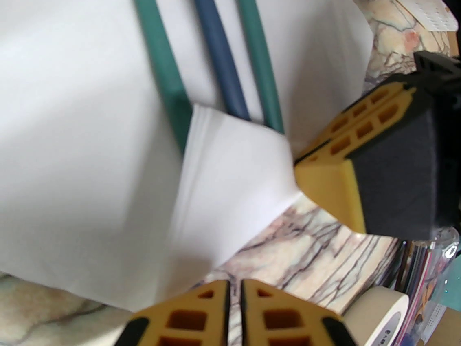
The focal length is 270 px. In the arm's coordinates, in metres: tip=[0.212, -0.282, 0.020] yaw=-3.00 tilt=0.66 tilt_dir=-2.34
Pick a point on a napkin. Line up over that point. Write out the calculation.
Napkin: pixel (91, 161)
Going straight down, the gripper lands at: (214, 273)
Error right in the image ≈ -0.040 m
Error up in the image ≈ 0.044 m
Image right, in the arm's axes = (cos(yaw), sin(yaw)) = (cos(-3.00), sin(-3.00)) = (-0.990, -0.141)
Image up, in the arm's axes = (-sin(yaw), cos(yaw)) = (0.141, -0.990)
Move = error right · image right + error up · image up = -0.040 · (-0.990, -0.141) + 0.044 · (0.141, -0.990) = (0.046, -0.038) m
Target = tip + move = (0.212, -0.282) + (0.046, -0.038) = (0.258, -0.320) m
Distance to move = √(0.046² + (-0.038)²) = 0.060 m
Lined up to begin with (within 0.02 m)? 0.060 ≥ 0.02, so no
